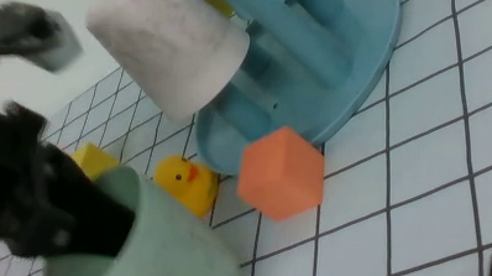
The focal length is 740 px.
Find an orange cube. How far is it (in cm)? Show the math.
Position in the image: (282, 175)
Endpoints: (248, 148), (317, 205)
Apparent size = √((317 - 248)² + (205 - 148)²) = 89 px
True size ≈ 5.2 cm
Depth = focal length × true size / apparent size = 740 × 5.2 / 89 = 43.2 cm
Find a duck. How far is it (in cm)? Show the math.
Position in the image: (188, 181)
Endpoints: (161, 162), (213, 200)
Apparent size = √((213 - 161)² + (200 - 162)²) = 64 px
True size ≈ 4.3 cm
Depth = focal length × true size / apparent size = 740 × 4.3 / 64 = 49.7 cm
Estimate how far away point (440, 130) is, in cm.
38.7
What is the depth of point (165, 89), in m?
0.452
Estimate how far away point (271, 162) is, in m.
0.412
